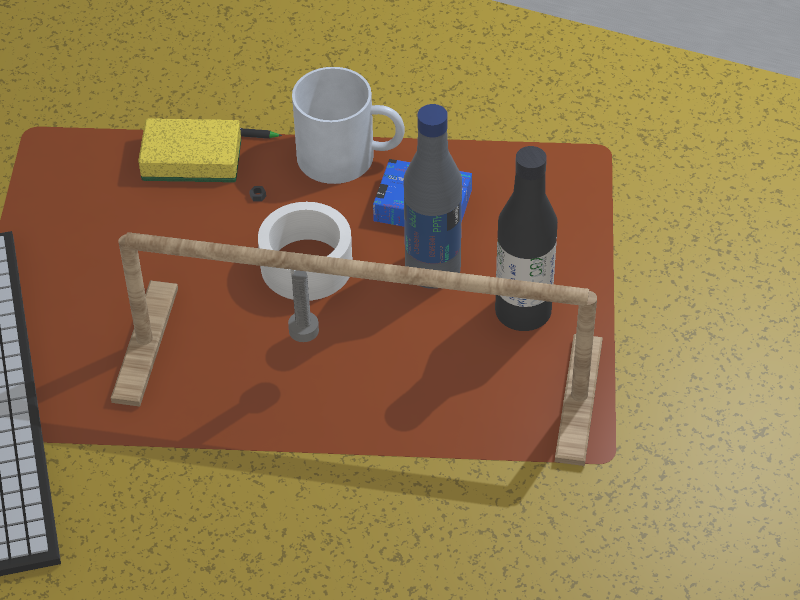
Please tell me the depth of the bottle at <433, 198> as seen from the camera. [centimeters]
about 203 centimeters
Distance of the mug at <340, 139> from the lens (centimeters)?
about 219 centimeters
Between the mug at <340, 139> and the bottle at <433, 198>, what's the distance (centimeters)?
about 20 centimeters
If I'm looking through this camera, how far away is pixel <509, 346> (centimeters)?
about 208 centimeters
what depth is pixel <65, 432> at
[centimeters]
about 202 centimeters
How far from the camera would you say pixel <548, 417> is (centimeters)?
about 202 centimeters
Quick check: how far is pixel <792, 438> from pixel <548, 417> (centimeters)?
about 24 centimeters
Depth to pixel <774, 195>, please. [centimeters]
about 222 centimeters
